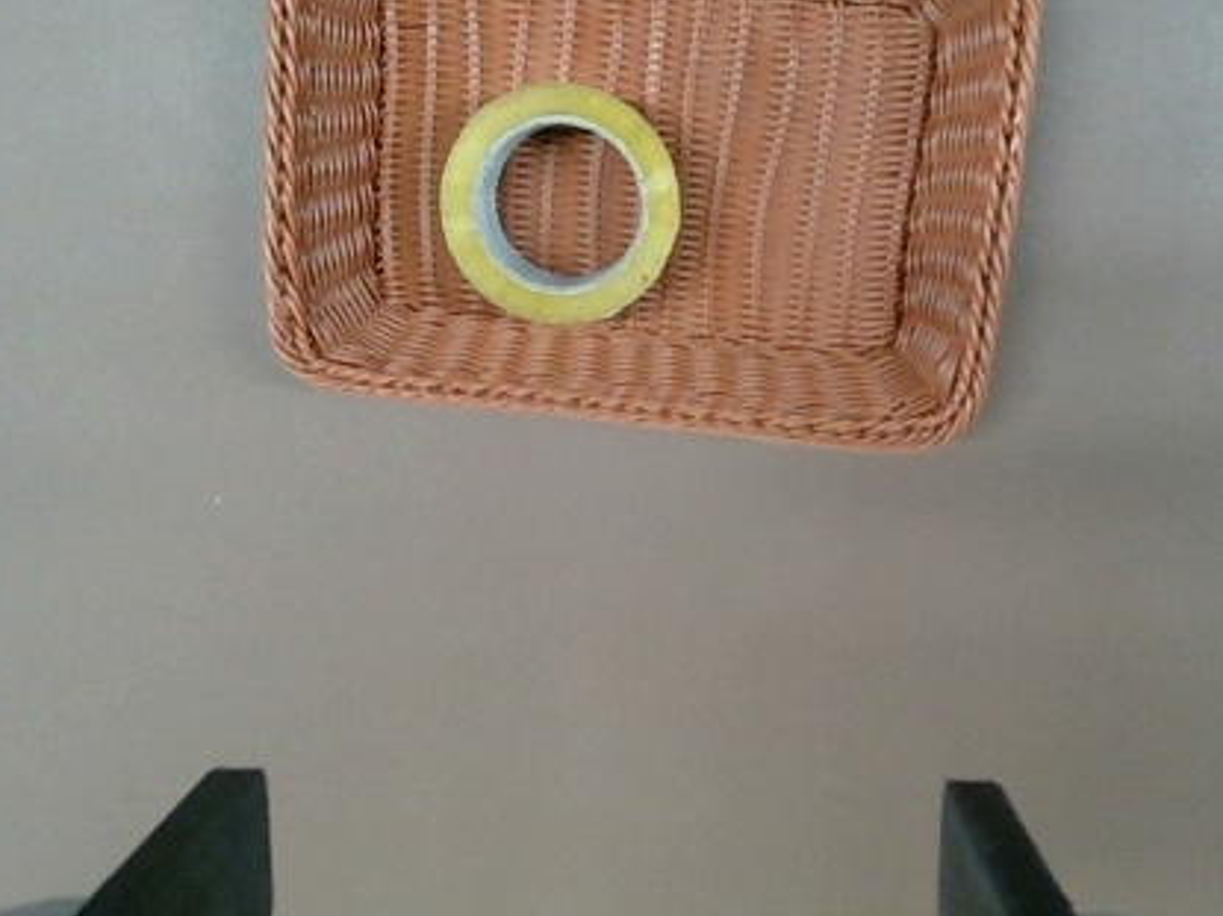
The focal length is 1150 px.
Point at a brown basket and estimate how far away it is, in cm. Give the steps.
Position in the image: (826, 57)
Edges: (270, 111), (1017, 188)
Apparent span = sqrt((1017 - 270)^2 + (188 - 111)^2) = 751 px
Actual span ≈ 34.4 cm
Distance from the camera = focal length * actual span / apparent span = 1150 * 34.4 / 751 = 52.7 cm
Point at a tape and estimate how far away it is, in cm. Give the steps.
Position in the image: (543, 296)
Edges: (440, 203), (679, 203)
Apparent span = 679 - 440 = 239 px
Actual span ≈ 11.4 cm
Distance from the camera = focal length * actual span / apparent span = 1150 * 11.4 / 239 = 54.9 cm
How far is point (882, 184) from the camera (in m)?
0.58
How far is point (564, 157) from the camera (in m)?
0.58
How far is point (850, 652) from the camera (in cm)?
63.5
